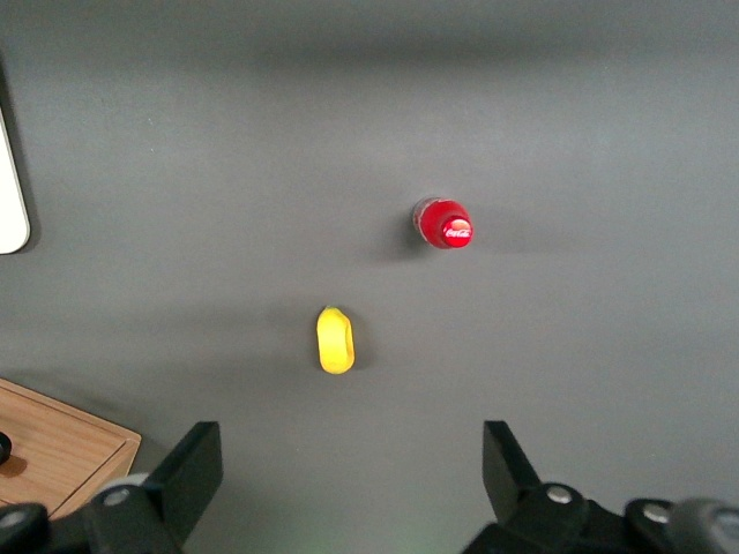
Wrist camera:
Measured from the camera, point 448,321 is sixty-one centimetres away.
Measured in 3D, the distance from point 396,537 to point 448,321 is thirty-four centimetres.
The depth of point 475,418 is sixty-five centimetres.
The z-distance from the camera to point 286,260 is fifty-eight centimetres.
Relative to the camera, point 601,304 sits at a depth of sixty-one centimetres.
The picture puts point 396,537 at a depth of sixty-eight centimetres.
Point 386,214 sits fifty-seven centimetres from the camera.
